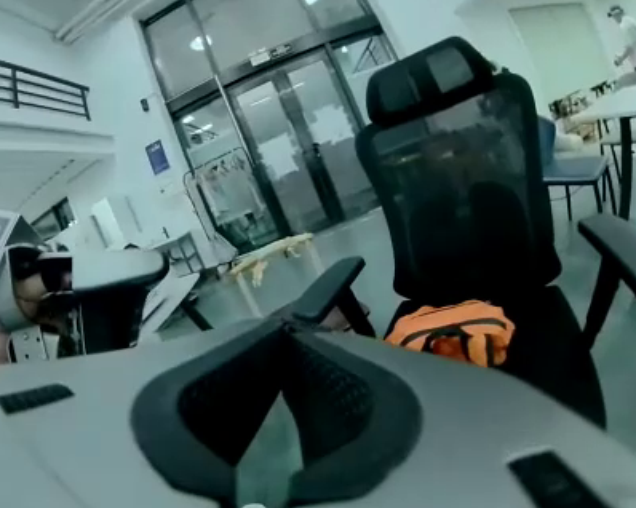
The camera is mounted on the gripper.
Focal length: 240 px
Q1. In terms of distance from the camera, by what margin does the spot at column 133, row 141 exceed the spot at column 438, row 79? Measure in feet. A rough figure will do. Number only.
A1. 7

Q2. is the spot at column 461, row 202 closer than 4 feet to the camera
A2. Yes.

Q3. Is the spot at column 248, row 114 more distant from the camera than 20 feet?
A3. No.

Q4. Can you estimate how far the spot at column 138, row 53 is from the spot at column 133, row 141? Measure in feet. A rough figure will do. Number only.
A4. 5

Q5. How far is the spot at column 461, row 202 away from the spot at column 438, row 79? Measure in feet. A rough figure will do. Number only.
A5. 1

